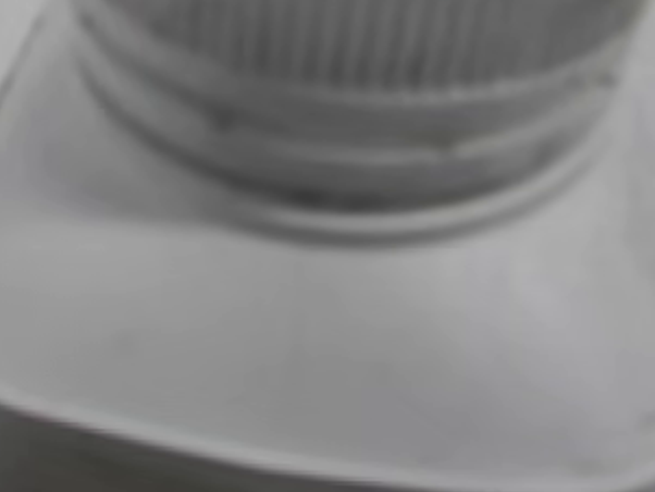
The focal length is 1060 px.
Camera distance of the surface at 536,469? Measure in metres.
approximately 0.106 metres

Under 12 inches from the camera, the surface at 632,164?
yes

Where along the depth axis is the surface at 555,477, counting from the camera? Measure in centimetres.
approximately 10.4 centimetres

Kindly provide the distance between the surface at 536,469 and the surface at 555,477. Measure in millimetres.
approximately 2 millimetres

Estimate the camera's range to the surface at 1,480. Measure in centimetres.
approximately 9.9 centimetres

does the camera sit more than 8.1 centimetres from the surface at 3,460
yes

